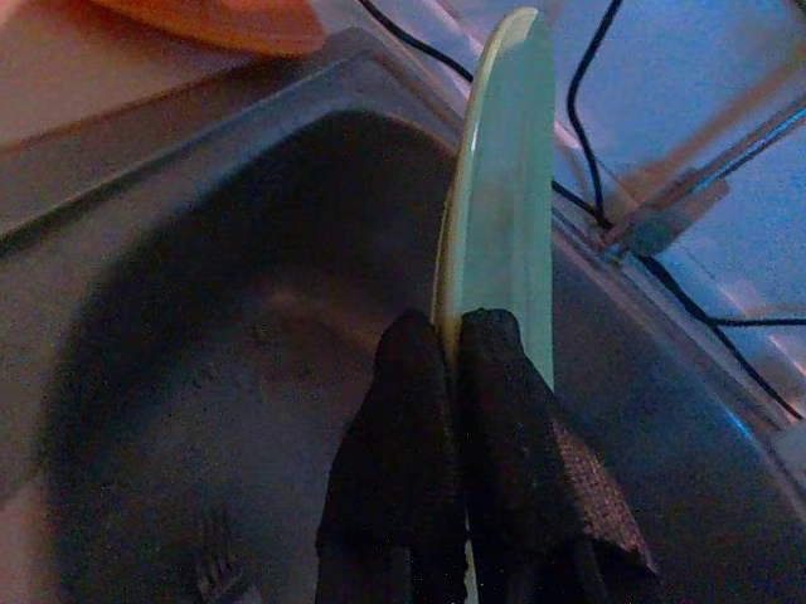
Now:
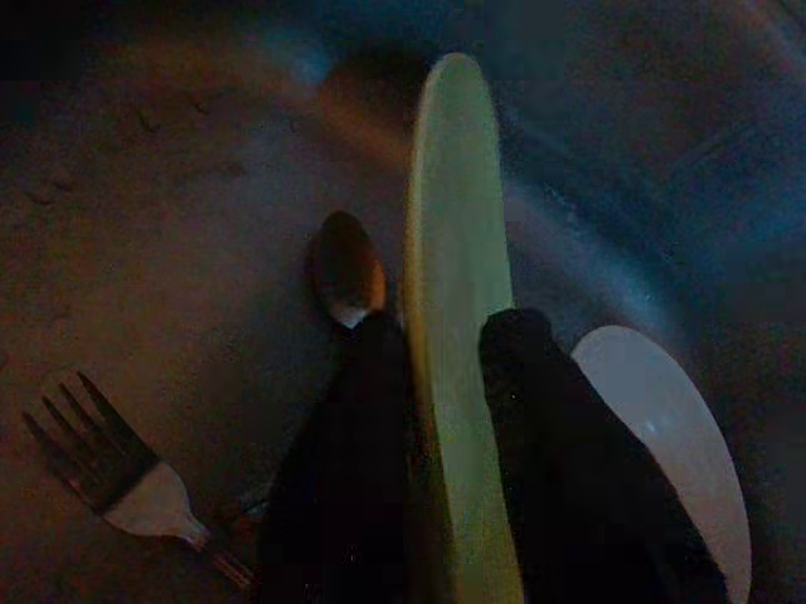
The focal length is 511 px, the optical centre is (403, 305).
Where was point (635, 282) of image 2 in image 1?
hidden
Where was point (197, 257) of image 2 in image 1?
[279, 415]
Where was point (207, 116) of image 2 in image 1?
[296, 323]
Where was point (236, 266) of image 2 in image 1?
[301, 424]
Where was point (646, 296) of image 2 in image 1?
hidden
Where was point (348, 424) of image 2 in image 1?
on the gripper
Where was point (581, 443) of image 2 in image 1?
on the gripper
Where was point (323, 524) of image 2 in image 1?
on the gripper
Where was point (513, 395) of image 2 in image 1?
on the gripper
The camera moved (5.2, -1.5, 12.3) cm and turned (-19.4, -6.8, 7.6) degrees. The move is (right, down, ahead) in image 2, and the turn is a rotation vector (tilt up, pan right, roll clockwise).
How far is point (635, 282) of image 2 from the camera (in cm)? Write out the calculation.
Match in image 1: hidden, so can't triangulate
Estimated depth: about 32.9 cm
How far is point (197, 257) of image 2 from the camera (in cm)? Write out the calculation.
Match in image 1: (279, 415)
Lens distortion: small
Corrected for the turn = (279, 415) rotated by (19.4, 6.8, -7.6) degrees = (347, 251)
Disparity in x = 347 - 197 = 150 px
Pixels from centre = 347 - 403 = -56 px
Depth = (focal length * move right - pixels from centre * move ahead) / disparity = (511 * 5.2 - (-56) * 12.3) / 150 = (2657.2 - (-688.8)) / 150 = 3346 / 150 = 22.3 cm
